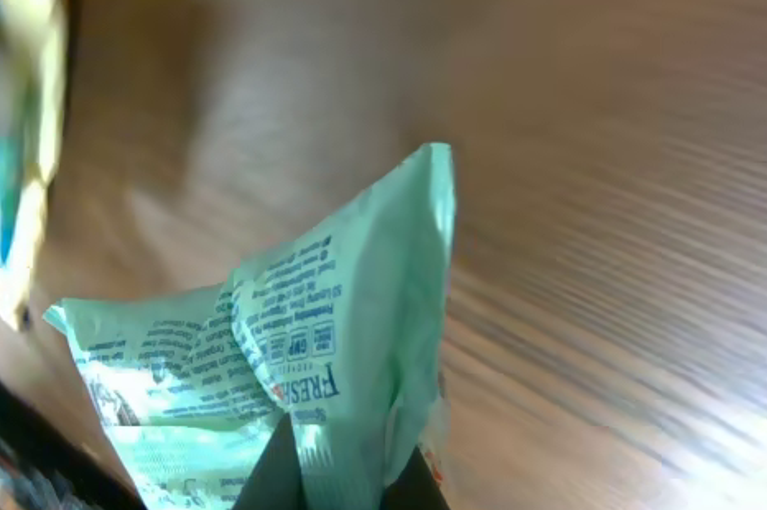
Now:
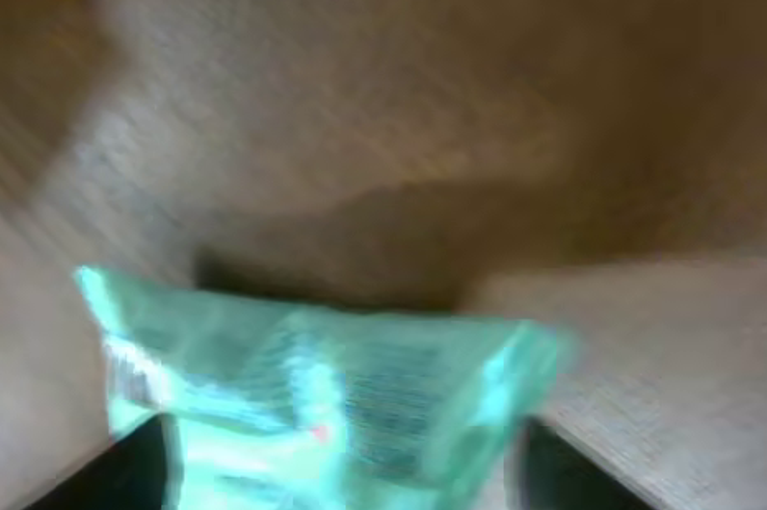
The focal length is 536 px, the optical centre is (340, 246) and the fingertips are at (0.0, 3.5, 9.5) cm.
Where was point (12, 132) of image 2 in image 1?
[151, 128]
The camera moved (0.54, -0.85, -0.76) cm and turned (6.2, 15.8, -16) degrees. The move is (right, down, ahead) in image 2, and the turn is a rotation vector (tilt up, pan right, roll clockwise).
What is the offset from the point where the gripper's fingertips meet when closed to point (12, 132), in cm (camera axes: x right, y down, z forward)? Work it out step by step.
In image 1: (151, 128)
Lens distortion: small
With the camera's turn undone = (151, 128) rotated by (-6.2, -15.8, 16) degrees = (11, 100)
Shift in y = 100 - 132 = -32 px
Pixels from centre = 100 - 246 = -146 px
Depth = (focal length * move down - pixels from centre * move ahead) / shift = (536 * (-0.85) - (-146) * (-0.76)) / (-32) = (-455.6 - 110.96) / (-32) = -566.56 / (-32) = 17.7 cm
Right of the camera ≈ -11.0 cm
Down from the camera ≈ -3.8 cm
Offset = (right, down, depth) - fingertips = (-11.0, -3.8, 17.7) - (0.0, 3.5, 9.5) = (-11.0, -7.3, 8.2) cm
If I closed now, would that point be between the fingertips? no
